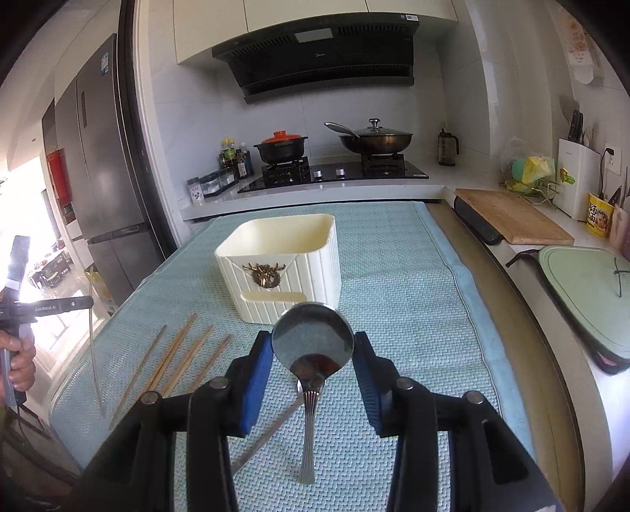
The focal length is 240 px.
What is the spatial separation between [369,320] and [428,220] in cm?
40.9

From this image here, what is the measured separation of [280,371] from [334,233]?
0.664 ft

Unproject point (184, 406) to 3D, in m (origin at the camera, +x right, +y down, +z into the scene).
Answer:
(-0.042, 0.044, 0.063)

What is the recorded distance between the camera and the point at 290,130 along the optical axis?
3.807ft

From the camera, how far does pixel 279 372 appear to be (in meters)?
0.29

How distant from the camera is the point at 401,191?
0.71m

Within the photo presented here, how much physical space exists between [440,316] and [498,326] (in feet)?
0.32

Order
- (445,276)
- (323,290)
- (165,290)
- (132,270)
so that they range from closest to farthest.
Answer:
(323,290)
(445,276)
(165,290)
(132,270)

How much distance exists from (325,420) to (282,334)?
18.0cm

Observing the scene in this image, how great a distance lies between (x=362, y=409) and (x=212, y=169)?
1.26 metres

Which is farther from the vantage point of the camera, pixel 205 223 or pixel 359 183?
pixel 205 223

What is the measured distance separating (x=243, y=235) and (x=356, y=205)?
452mm

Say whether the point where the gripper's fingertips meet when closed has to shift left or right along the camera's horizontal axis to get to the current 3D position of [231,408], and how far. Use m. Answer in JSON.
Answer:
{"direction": "left", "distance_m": 0.026}

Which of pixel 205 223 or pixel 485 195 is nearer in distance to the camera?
pixel 485 195

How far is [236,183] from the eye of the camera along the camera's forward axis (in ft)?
3.76

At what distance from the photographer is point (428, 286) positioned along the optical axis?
14.92 inches

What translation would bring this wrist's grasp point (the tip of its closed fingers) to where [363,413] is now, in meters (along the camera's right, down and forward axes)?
(0.056, 0.116, 0.097)

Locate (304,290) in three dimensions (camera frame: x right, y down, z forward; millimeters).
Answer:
(-8, 23, 308)

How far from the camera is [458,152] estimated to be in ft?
2.97

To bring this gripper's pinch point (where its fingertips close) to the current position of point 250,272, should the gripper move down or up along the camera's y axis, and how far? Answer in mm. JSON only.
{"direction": "up", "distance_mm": 36}

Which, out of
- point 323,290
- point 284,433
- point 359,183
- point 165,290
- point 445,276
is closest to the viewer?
point 284,433

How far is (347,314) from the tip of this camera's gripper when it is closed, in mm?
237

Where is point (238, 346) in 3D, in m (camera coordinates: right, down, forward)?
(-0.106, 0.108, 0.331)

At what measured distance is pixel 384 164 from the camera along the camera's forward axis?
0.88m

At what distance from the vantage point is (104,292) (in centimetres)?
140.8

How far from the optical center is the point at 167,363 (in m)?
0.31
